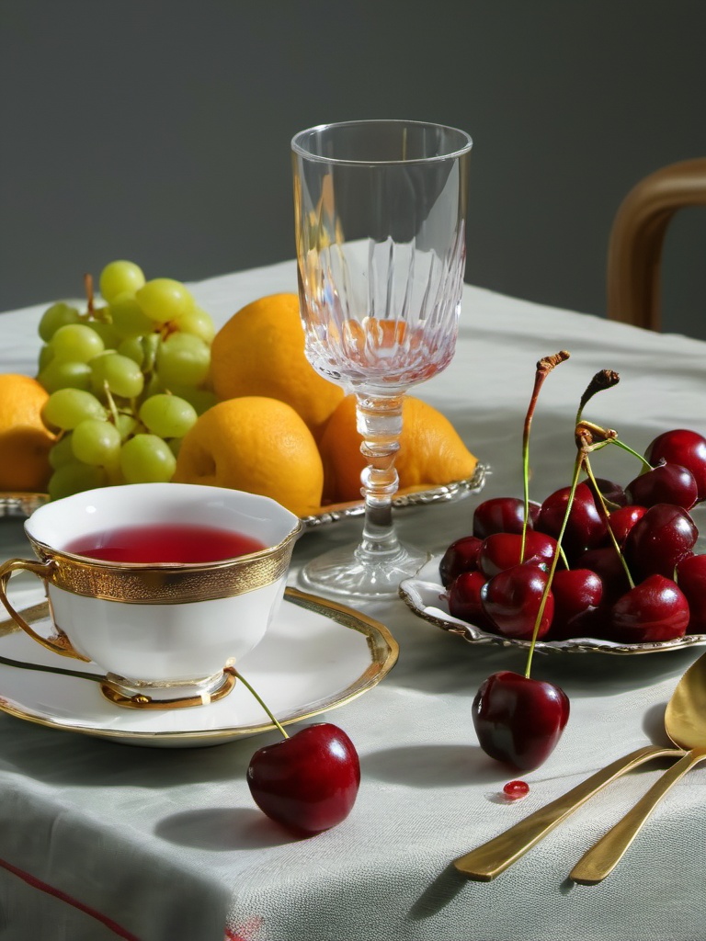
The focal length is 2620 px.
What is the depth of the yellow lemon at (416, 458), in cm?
109.7
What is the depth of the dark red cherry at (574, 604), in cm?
94.1
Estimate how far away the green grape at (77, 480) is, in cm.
109.7
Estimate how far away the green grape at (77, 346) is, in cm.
114.7
